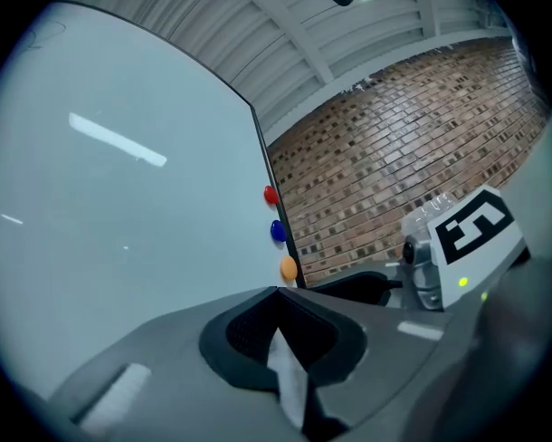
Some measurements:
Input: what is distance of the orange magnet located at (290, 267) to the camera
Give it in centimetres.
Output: Roughly 15.7 centimetres.
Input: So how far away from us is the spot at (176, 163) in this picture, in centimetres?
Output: Roughly 9.1 centimetres.
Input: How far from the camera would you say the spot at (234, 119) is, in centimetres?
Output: Roughly 21.6 centimetres.
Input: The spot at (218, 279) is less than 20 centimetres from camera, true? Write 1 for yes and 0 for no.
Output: 1
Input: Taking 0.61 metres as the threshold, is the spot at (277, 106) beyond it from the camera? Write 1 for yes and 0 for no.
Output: 1
